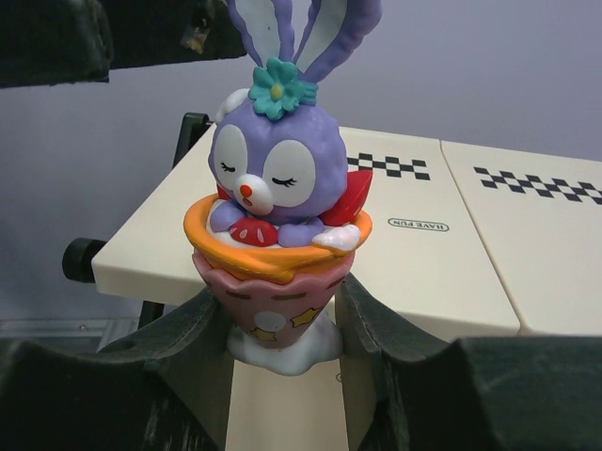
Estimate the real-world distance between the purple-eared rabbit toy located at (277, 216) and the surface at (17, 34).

2.3 inches

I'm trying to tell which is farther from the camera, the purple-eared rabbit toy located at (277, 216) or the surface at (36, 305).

The surface at (36, 305)

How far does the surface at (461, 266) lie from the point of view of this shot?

8.8 inches

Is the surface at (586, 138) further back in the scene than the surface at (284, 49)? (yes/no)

Yes

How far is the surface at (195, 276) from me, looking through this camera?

7.8 inches

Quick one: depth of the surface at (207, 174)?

11.2 inches

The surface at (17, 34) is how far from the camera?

2.3 inches

